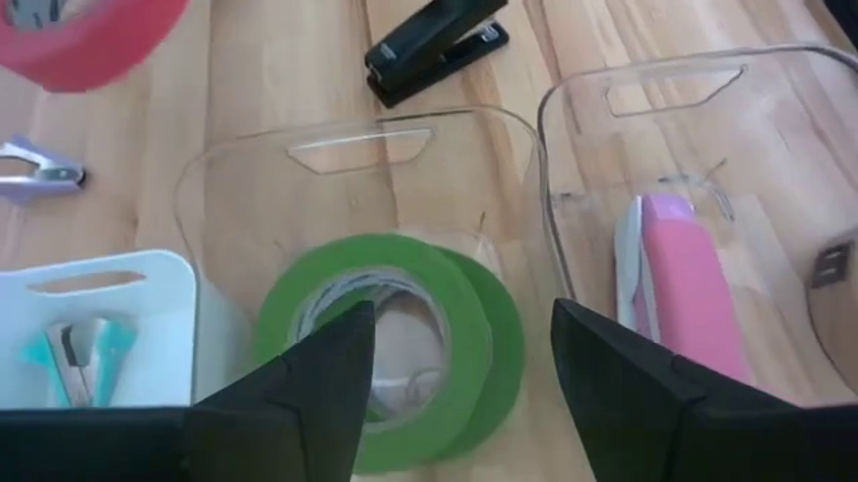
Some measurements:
Please report the left/right offset of the green tape roll at (389, 342) from the gripper. Measure in cm.
3.3 centimetres to the left
Can you tell how far the pink stapler at (684, 289) is from the camera? Measure in cm.
21.9 centimetres
how far ahead of the gripper tips is the green tape roll at (389, 342) along its axis
Measure in cm.
13.7 centimetres
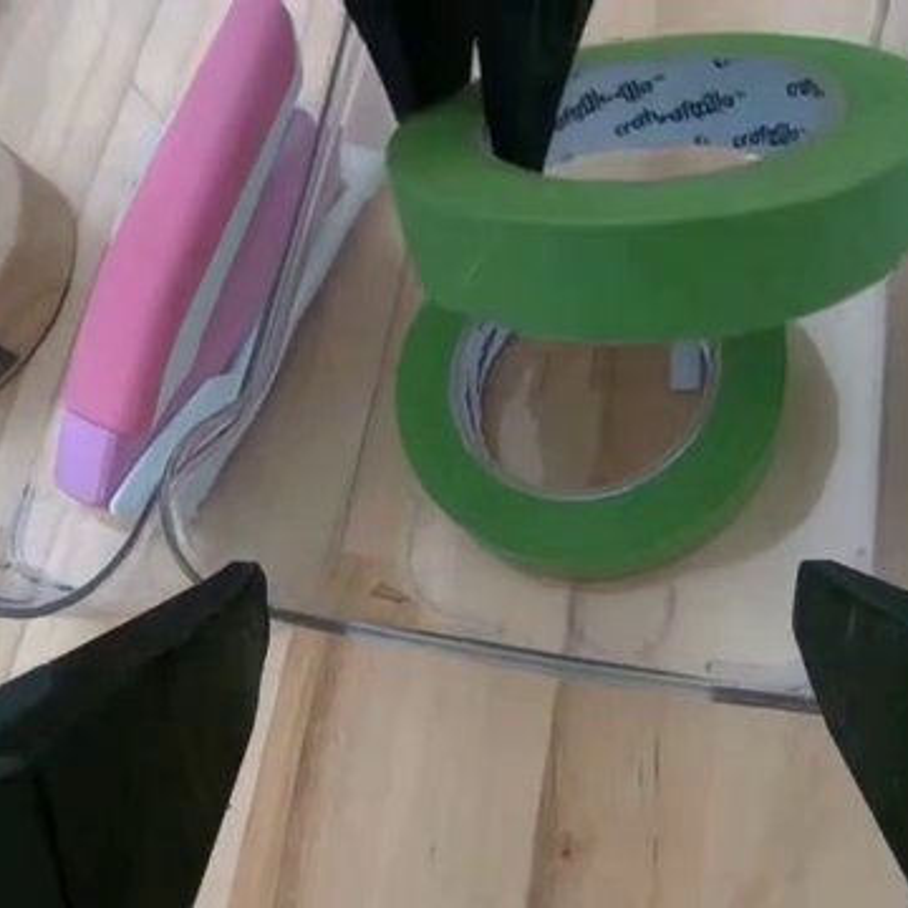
Please report the left/right offset of the slim pink stapler at (172, 253) from the gripper. Measure in cm.
10.4 centimetres to the left
Can you tell how far the slim pink stapler at (172, 253) is from the camera? Measure in cm.
25.6 centimetres
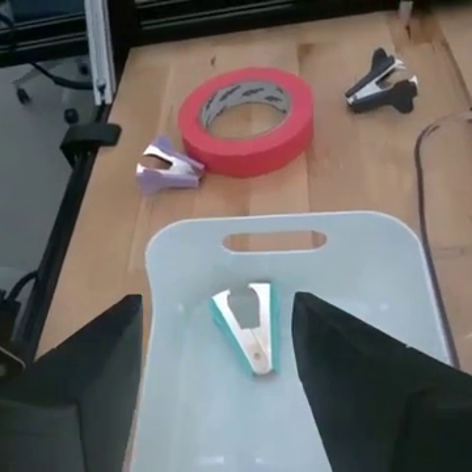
Please report the left/right offset of the teal staple remover at (248, 325) from the gripper. Measure in cm.
3.0 centimetres to the right
Can you tell how far the teal staple remover at (248, 325) is from the camera? Measure in cm.
26.0 centimetres
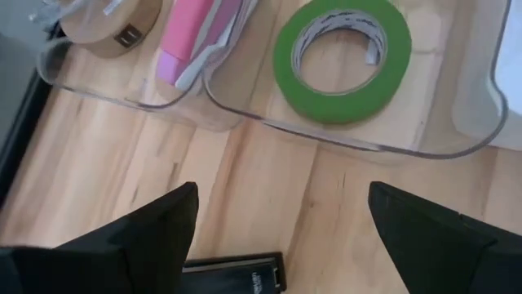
Please report the left/right offset of the green-tape tray at (342, 57) from the gripper. Measure in cm.
6.6 centimetres to the right
Can you tell how far the green-tape tray at (342, 57) is from the camera? Measure in cm.
25.2 centimetres
